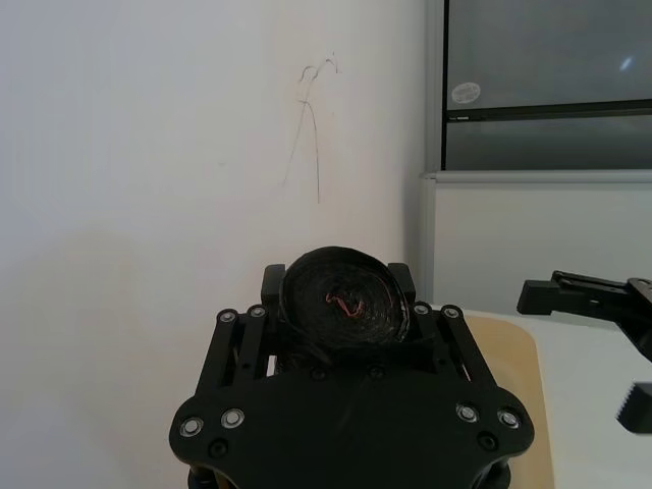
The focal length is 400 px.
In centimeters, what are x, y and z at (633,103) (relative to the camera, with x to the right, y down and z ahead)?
(87.9, -40.7, 113.3)

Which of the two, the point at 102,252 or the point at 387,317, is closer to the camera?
the point at 387,317

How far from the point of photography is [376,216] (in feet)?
2.332

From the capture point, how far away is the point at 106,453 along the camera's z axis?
22.0cm

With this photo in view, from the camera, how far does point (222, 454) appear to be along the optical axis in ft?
0.323

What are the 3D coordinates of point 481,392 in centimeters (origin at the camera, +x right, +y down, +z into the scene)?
(4.4, 4.1, 11.2)

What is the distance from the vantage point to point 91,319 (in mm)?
211

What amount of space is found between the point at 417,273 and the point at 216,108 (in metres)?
0.837

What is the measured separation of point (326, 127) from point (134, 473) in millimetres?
390

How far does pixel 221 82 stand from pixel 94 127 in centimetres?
11.8

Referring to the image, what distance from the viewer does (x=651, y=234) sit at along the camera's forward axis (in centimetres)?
78.5

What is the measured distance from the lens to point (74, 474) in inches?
7.97

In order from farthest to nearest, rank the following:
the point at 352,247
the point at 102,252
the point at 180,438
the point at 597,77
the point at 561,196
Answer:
the point at 597,77 → the point at 561,196 → the point at 352,247 → the point at 102,252 → the point at 180,438

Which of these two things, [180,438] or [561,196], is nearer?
[180,438]

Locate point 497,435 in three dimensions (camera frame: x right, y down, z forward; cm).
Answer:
(4.3, 4.7, 9.9)

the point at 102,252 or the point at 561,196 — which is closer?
the point at 102,252

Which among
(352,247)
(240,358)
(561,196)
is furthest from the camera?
(561,196)

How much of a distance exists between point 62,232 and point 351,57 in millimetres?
460

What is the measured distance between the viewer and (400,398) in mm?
113

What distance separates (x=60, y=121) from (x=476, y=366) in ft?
0.693

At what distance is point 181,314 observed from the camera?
0.907 ft

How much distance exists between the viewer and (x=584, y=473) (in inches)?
18.58

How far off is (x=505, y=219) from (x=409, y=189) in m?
0.226
